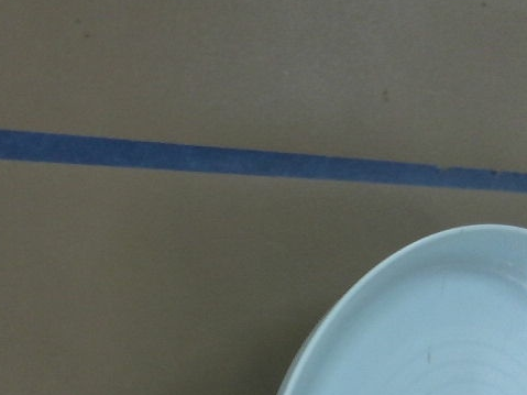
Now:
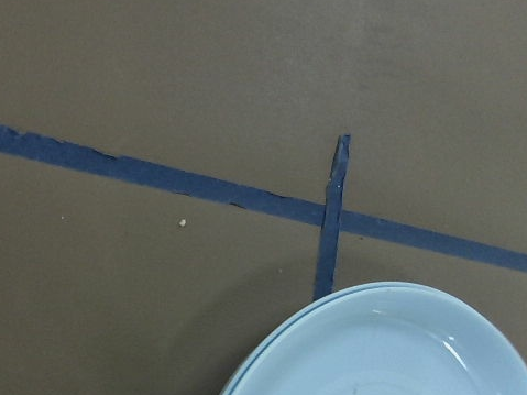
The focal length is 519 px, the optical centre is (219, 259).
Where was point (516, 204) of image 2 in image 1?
out of view
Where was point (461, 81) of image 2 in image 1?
out of view
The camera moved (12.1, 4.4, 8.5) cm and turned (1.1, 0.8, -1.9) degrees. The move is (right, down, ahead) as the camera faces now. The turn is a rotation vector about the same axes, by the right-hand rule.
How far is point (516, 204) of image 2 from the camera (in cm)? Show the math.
In image 1: out of view, so can't triangulate
Estimated depth ≈ 28.7 cm
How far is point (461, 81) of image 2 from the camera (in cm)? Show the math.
In image 1: out of view, so can't triangulate
Estimated depth ≈ 27.6 cm
